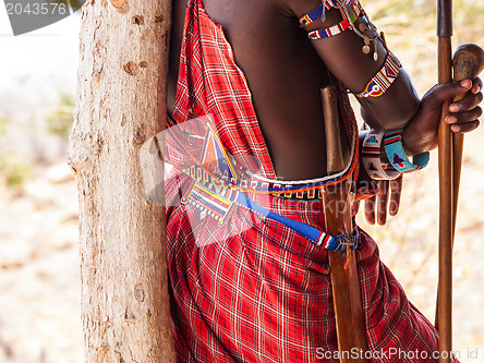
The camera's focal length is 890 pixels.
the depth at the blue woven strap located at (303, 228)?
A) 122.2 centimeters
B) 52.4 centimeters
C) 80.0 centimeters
A) 122.2 centimeters
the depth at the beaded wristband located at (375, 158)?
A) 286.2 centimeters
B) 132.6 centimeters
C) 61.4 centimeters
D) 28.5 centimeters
B) 132.6 centimeters
